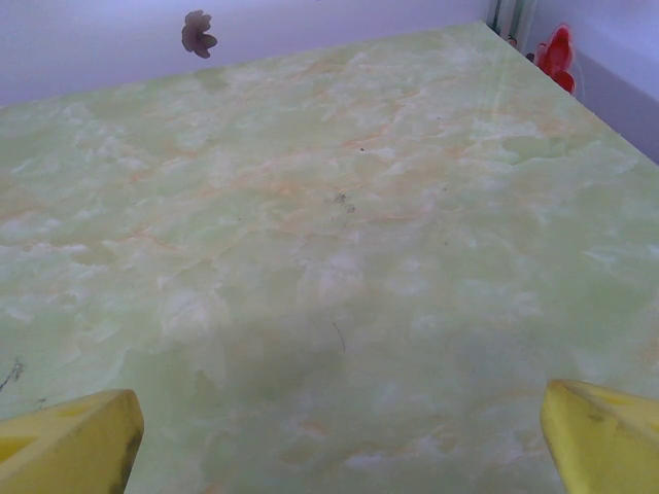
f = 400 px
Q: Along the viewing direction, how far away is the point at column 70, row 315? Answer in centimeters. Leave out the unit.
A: 20.3
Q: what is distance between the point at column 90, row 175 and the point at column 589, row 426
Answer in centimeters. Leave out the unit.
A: 31.5
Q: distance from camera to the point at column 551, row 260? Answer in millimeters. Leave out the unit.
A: 198
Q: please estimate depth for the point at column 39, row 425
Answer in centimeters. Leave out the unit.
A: 7.4
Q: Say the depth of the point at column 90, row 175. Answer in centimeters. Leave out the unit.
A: 28.2
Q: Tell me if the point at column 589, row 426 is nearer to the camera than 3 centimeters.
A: nope
